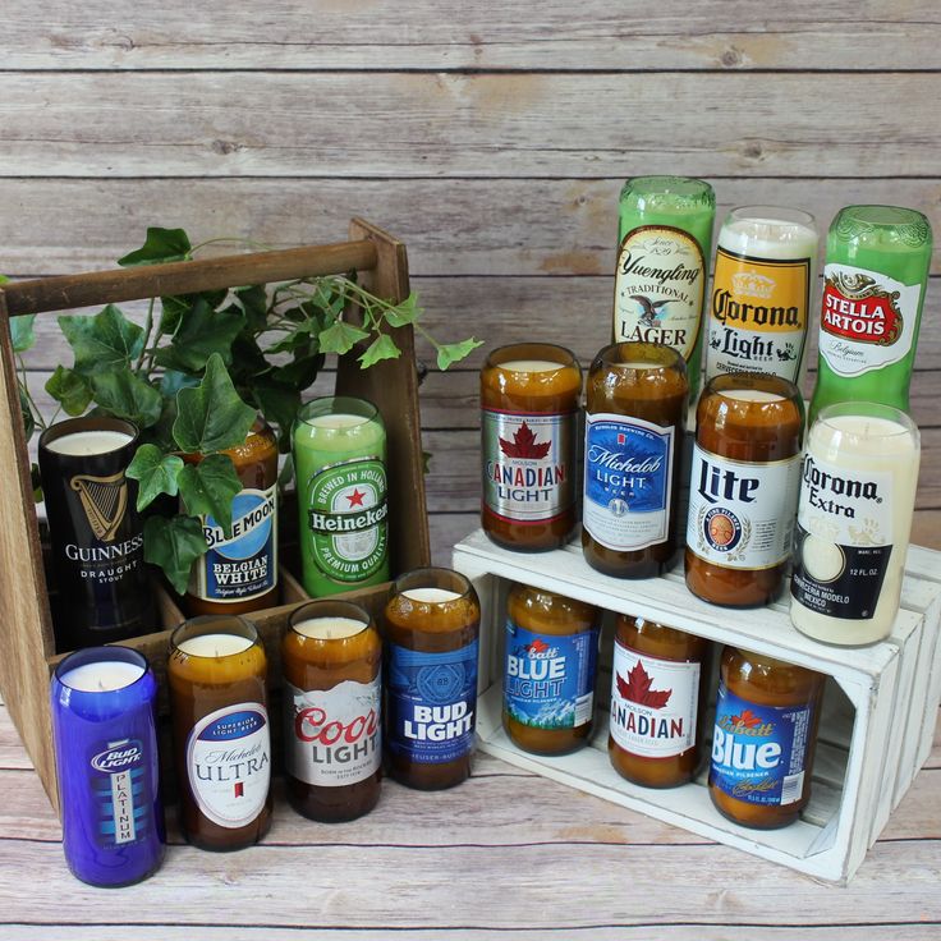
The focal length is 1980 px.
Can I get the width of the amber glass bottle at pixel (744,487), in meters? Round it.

0.06 m

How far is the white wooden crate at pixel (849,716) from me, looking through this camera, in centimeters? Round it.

122 cm

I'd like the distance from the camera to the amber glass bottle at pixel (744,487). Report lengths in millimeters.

1076 mm

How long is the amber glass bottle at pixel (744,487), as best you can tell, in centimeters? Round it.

13 cm

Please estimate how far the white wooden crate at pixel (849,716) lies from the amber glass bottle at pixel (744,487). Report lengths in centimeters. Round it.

22 cm

